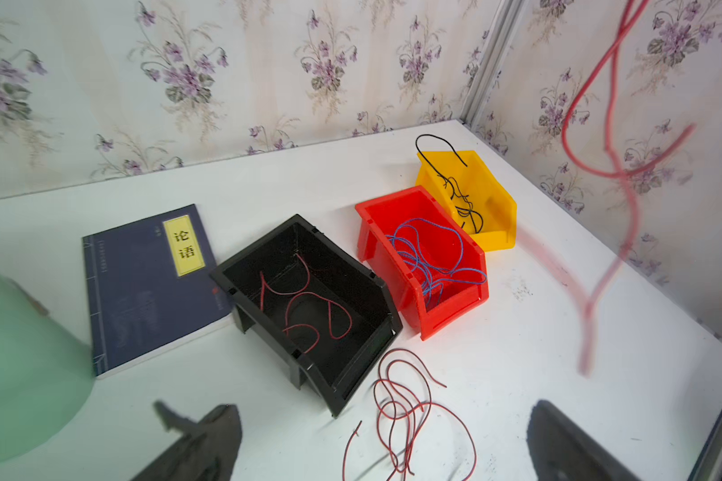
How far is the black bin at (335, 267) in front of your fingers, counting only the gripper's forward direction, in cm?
25.3
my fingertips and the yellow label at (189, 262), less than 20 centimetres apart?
No.
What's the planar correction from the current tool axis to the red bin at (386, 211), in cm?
0.2 to the right and 6.8 down
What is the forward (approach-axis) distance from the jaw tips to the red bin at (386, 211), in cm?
35.0
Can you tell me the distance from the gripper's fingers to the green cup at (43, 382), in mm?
313
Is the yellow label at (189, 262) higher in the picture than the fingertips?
Yes.
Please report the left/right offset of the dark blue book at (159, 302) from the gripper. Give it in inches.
10.1 to the left
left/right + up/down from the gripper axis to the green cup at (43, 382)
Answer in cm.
27.3 to the left and 11.1 down
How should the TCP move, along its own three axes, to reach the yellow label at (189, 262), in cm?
24.6 to the left, 10.0 down and 26.8 forward
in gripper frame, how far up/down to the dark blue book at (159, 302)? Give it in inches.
4.7 down
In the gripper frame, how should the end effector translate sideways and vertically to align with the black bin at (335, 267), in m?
0.060 to the left and 0.099 down
